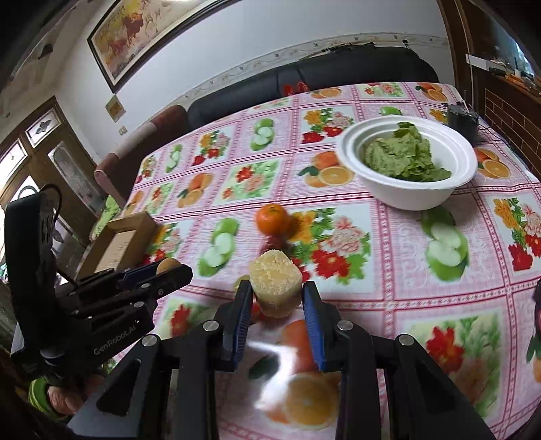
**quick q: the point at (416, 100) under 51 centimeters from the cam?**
Yep

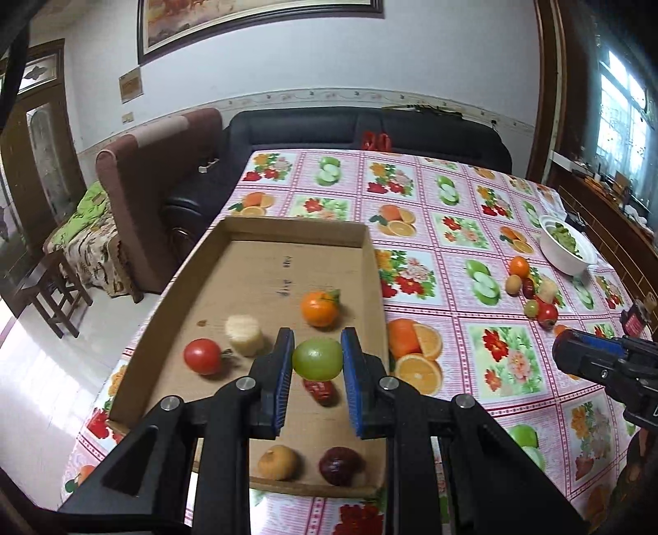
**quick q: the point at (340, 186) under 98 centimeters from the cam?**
Yep

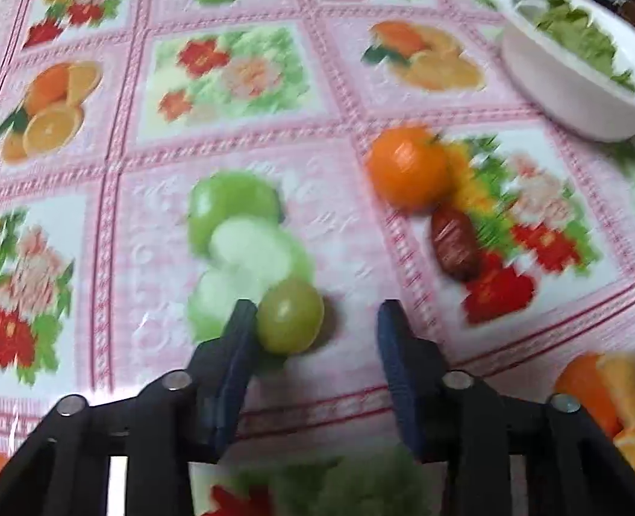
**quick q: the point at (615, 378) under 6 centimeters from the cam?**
Nope

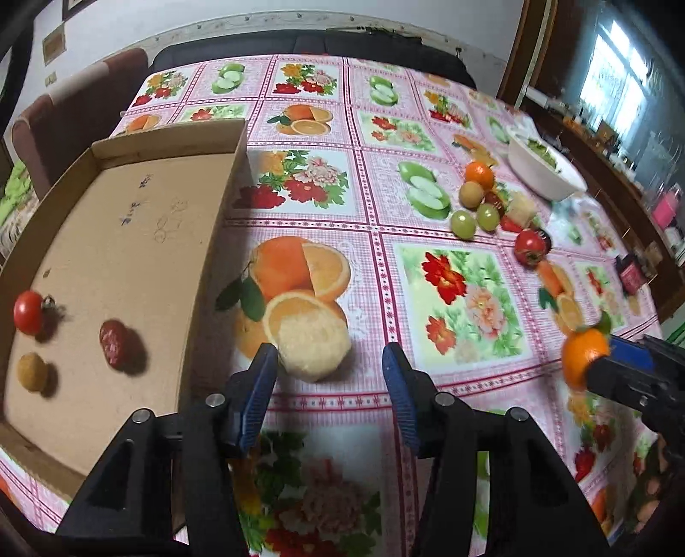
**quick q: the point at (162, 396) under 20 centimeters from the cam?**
Yep

